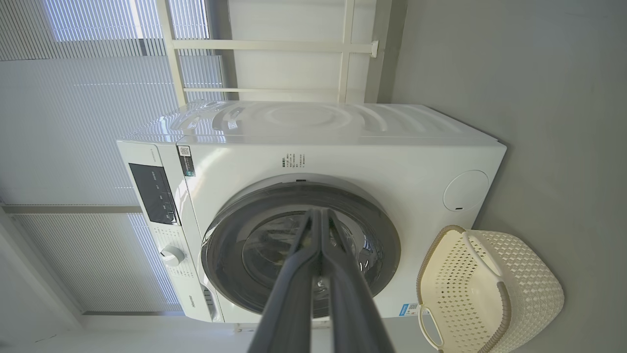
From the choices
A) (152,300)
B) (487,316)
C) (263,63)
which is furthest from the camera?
(152,300)

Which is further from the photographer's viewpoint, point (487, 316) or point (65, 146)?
point (65, 146)

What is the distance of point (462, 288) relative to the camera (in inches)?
23.57

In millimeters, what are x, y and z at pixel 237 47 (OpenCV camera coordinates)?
(-321, -556, 1031)

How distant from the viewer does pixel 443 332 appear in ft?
1.777

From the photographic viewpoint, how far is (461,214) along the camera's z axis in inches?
21.62

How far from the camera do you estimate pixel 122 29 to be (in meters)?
1.089

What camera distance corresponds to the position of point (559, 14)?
37.9 cm

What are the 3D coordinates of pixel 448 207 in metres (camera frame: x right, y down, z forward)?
(0.306, 0.069, 0.538)

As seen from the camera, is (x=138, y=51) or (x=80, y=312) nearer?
(x=138, y=51)

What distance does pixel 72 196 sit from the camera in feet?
4.833

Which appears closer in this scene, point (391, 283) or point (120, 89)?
point (391, 283)

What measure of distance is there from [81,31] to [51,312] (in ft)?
7.062

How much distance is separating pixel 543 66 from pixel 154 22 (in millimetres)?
1424

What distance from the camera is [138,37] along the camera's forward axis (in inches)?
43.62

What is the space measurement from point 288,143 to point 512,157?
0.458m

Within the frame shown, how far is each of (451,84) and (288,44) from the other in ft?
2.245

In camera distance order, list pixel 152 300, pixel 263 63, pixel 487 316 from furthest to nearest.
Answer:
pixel 152 300 → pixel 263 63 → pixel 487 316

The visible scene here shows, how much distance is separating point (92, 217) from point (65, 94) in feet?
2.645

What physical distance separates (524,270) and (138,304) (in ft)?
8.430

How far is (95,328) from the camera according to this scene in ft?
6.366

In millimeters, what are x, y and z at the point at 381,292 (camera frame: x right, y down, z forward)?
(193, 328, 674)

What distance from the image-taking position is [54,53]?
43.79 inches
